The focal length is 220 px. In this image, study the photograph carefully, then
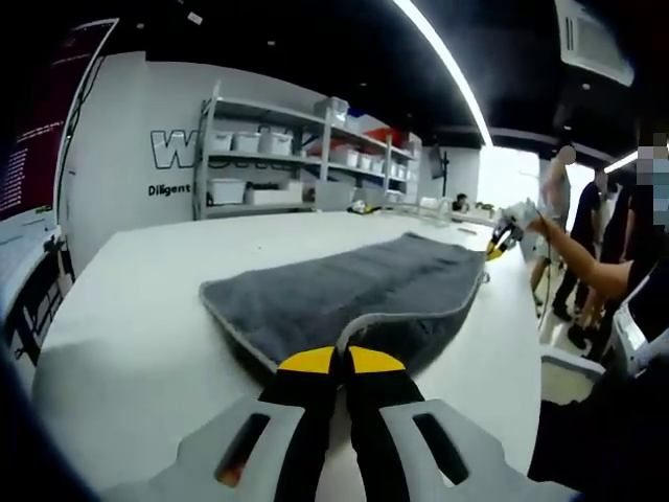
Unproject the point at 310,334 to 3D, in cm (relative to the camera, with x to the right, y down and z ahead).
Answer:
(-2.9, 8.5, 21.3)

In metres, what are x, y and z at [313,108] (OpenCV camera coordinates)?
(-0.432, -2.294, 3.049)

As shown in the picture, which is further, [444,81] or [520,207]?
[444,81]

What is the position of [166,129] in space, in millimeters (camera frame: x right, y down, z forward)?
(-1945, -1361, 1638)

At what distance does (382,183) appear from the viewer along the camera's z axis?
179.85 inches

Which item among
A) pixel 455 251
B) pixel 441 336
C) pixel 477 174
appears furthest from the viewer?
pixel 477 174

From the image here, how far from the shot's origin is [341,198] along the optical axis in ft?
8.916

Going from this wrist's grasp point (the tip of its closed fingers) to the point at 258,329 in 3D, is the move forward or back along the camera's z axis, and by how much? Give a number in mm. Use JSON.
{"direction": "forward", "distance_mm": 87}

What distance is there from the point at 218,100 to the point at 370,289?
228.5 cm

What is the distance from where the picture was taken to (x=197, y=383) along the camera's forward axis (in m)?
0.132

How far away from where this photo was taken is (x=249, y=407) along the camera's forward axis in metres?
0.063

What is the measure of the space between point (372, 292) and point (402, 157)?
4998mm

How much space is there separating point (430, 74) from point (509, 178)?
13.204 feet

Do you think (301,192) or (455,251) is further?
(301,192)

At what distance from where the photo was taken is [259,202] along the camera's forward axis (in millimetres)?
2408

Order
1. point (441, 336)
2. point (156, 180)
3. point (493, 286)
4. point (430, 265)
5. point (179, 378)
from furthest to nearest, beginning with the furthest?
point (156, 180) > point (430, 265) > point (493, 286) > point (441, 336) > point (179, 378)

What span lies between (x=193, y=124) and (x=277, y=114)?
1035 millimetres

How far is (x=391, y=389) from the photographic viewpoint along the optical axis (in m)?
0.075

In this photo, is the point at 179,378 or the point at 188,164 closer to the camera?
the point at 179,378

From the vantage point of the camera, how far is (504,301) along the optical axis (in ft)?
1.027

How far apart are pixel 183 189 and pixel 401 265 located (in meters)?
2.592

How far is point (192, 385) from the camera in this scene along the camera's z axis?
0.128m

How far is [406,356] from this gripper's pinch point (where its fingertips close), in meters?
0.098

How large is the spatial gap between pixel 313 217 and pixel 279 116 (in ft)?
6.369

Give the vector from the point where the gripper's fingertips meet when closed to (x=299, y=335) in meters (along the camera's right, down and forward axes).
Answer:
(-0.038, 0.034, 0.084)

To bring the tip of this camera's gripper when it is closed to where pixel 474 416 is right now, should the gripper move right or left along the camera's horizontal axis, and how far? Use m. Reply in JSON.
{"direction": "right", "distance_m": 0.109}

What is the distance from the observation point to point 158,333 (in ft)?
0.573
